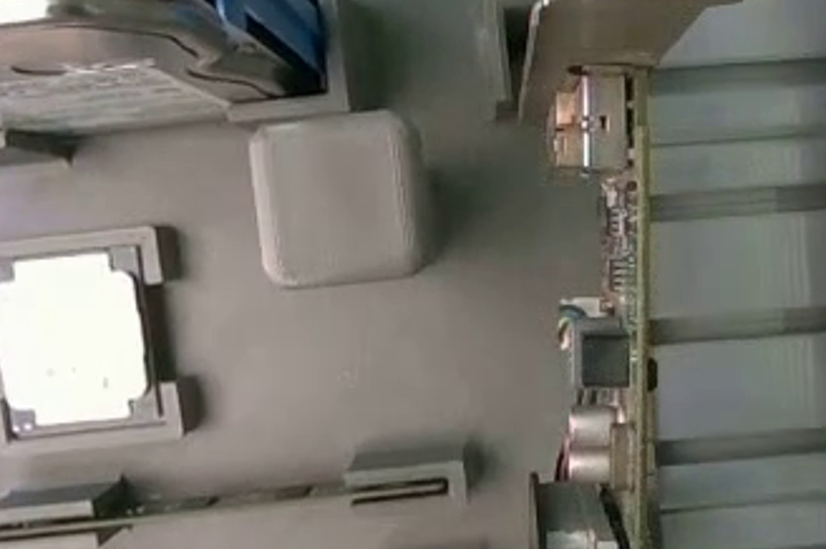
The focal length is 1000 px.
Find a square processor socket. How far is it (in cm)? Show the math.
Pixel: (71, 295)
Edges: (73, 238), (93, 441)
Apparent span = √((93 − 73)² + (441 − 238)²) = 204 px
True span ≈ 6.2 cm
Distance from the camera = focal length × true span / apparent span = 1000 × 6.2 / 204 = 30.4 cm
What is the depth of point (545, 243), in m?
0.313
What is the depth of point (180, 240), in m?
0.308
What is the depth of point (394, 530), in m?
0.317
